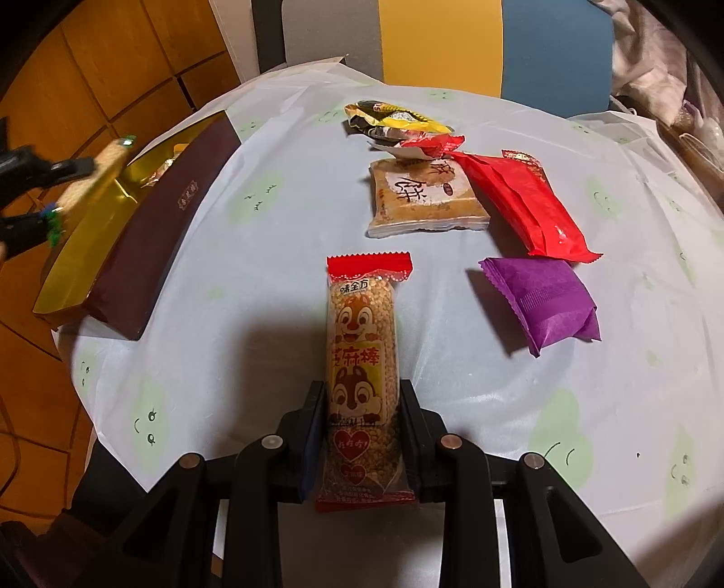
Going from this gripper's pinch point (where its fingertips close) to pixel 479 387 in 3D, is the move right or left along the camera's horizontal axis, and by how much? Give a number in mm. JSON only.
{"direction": "right", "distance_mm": 56}

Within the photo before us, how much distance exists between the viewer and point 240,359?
14.3 centimetres

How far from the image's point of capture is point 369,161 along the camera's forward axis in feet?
0.694

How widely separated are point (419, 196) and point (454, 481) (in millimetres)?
146

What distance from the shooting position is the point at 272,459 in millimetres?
68

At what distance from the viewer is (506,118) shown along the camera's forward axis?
240mm

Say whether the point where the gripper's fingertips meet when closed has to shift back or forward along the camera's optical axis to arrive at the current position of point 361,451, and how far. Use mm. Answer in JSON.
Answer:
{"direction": "back", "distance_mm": 38}

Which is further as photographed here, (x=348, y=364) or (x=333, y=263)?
(x=333, y=263)

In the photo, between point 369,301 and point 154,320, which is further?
point 154,320

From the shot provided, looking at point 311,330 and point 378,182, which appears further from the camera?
point 378,182

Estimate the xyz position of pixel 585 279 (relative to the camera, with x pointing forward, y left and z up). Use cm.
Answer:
(13.6, -14.8, 2.3)

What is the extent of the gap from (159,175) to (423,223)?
299 millimetres

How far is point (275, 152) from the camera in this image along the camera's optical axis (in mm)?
245

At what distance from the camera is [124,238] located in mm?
141

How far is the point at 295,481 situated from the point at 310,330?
0.292 ft

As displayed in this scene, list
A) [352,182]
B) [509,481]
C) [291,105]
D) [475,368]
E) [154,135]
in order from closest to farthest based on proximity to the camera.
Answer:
[509,481] < [475,368] < [352,182] < [291,105] < [154,135]

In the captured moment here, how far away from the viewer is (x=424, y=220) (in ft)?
0.514

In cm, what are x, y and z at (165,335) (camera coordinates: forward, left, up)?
(16.0, 13.4, -1.4)

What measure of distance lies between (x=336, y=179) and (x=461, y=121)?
0.170 metres

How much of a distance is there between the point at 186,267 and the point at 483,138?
297 millimetres

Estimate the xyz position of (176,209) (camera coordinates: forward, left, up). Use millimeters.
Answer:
(193, 159, 93)

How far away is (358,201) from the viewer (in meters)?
0.188

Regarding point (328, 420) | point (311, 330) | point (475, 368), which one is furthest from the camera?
point (311, 330)

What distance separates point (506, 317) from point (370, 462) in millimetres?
100

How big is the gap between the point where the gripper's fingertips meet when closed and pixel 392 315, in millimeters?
41

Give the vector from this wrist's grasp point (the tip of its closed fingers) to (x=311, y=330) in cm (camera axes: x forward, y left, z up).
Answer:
(1.6, 2.6, 2.8)

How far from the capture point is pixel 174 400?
0.450 feet
